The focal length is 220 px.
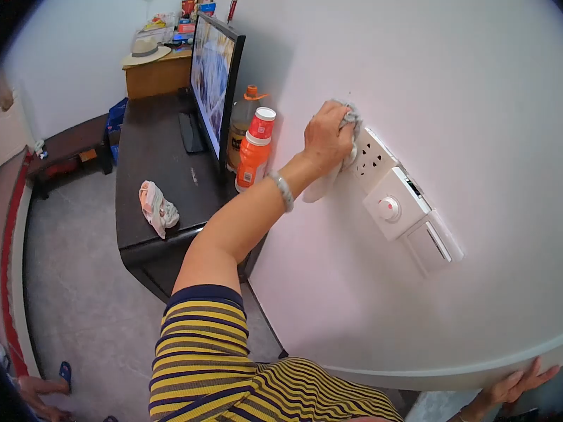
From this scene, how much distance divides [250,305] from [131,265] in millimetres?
905

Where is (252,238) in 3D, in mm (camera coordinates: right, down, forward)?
(-40, 36, 289)

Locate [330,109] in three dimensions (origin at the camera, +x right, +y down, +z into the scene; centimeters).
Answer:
(7.5, -16.3, 31.4)

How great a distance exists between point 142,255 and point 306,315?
574 millimetres

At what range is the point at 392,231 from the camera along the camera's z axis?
0.308m

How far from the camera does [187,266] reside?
244 millimetres

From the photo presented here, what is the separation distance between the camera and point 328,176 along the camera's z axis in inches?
15.46

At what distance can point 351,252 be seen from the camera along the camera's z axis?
0.430m

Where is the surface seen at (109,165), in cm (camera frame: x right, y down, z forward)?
(-129.3, -33.9, 121.0)

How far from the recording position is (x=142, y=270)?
0.538 m

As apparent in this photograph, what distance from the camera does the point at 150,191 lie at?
57.6 centimetres

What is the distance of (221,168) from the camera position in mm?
658

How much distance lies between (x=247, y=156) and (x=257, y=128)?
0.108 metres

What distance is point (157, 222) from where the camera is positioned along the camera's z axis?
1.775 ft

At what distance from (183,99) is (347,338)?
4.240ft

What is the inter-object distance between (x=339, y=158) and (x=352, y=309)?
36.7 centimetres

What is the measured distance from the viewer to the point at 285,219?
2.217 ft
